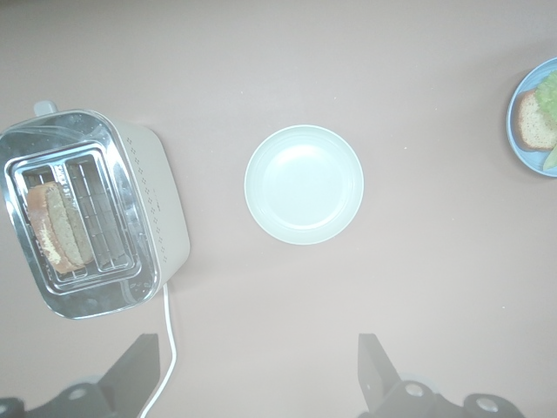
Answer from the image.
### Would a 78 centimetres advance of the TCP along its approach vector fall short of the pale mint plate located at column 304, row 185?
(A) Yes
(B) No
B

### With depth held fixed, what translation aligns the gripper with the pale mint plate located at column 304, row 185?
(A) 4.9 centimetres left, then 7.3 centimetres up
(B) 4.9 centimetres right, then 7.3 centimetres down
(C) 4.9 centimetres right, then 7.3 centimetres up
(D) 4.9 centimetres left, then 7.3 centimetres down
C

